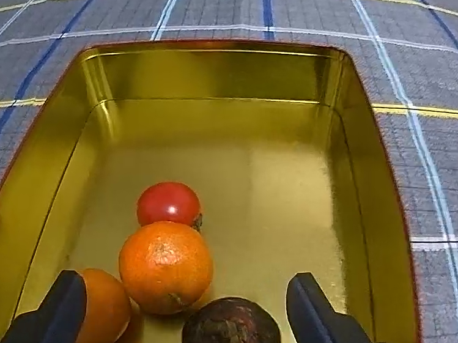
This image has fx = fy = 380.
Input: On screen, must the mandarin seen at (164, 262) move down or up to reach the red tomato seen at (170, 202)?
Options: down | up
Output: up
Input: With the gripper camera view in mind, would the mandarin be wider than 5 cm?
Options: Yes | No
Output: No
